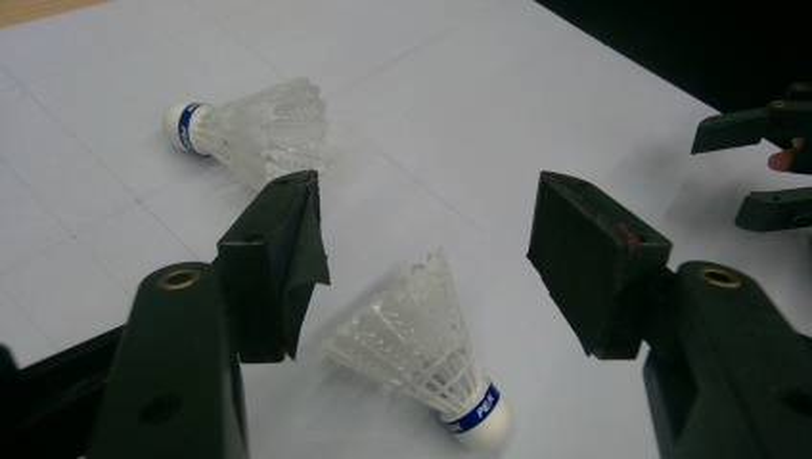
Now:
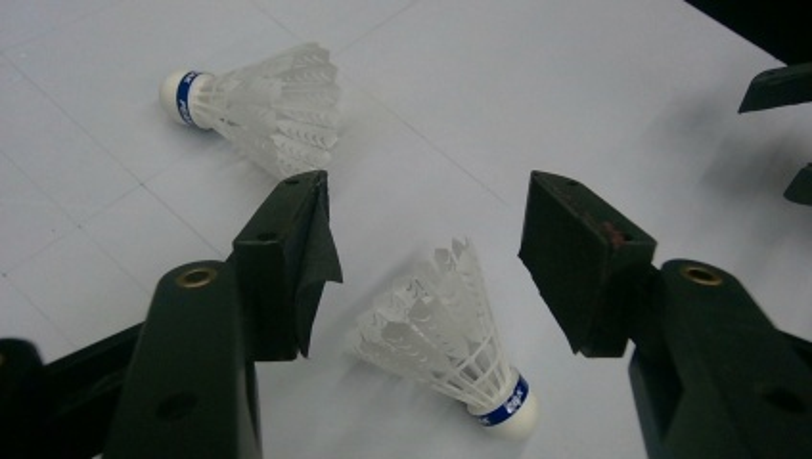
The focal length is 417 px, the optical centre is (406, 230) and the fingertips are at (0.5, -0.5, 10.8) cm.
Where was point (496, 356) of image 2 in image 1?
[467, 360]
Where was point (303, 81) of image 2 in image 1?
[295, 115]
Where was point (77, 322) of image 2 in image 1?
[61, 325]
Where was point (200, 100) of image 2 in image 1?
[199, 126]
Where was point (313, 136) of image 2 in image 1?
[302, 165]
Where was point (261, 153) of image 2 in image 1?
[253, 173]
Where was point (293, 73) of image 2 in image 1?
[286, 108]
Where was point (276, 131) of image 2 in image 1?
[268, 158]
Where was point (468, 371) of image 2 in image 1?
[439, 373]
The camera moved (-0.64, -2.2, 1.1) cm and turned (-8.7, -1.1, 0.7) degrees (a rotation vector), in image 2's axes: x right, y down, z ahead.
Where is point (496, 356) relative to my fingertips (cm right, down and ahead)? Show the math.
In image 1: (467, 360)
Lens distortion: small
Without the rotation = (467, 360) rotated by (8.7, 1.1, -0.7) degrees = (474, 293)
Shift in y = 293 - 356 = -63 px
Pixels from centre = 293 - 230 = 63 px
Depth = (focal length · move down - pixels from centre · move ahead) / shift = (417 · (-2.2) - 63 · 1.1) / (-63) = (-917.4 - 69.3) / (-63) = -986.7 / (-63) = 15.7 cm
Right of the camera = (x - centre x) · depth / focal length = (496 - 406) · 15.7 / 417 = 3.4 cm
Down from the camera = (y - centre y) · depth / focal length = (356 - 230) · 15.7 / 417 = 4.7 cm
Offset = (right, down, depth) - fingertips = (3.4, 4.7, 15.7) - (0.5, -0.5, 10.8) = (2.9, 5.2, 4.9) cm
If I closed now, would that point be between the fingertips? no
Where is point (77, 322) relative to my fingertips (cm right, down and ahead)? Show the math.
In image 1: (61, 325)
Lens distortion: small
Without the rotation = (61, 325) rotated by (8.7, 1.1, -0.7) degrees = (83, 263)
Shift in y = 263 - 322 = -59 px
Pixels from centre = 263 - 230 = 33 px
Depth = (focal length · move down - pixels from centre · move ahead) / shift = (417 · (-2.2) - 33 · 1.1) / (-59) = (-917.4 - 36.3) / (-59) = -953.7 / (-59) = 16.2 cm
Right of the camera = (x - centre x) · depth / focal length = (77 - 406) · 16.2 / 417 = -12.8 cm
Down from the camera = (y - centre y) · depth / focal length = (322 - 230) · 16.2 / 417 = 3.6 cm
Offset = (right, down, depth) - fingertips = (-12.8, 3.6, 16.2) - (0.5, -0.5, 10.8) = (-13.3, 4.1, 5.4) cm
If I closed now, would that point be between the fingertips? no
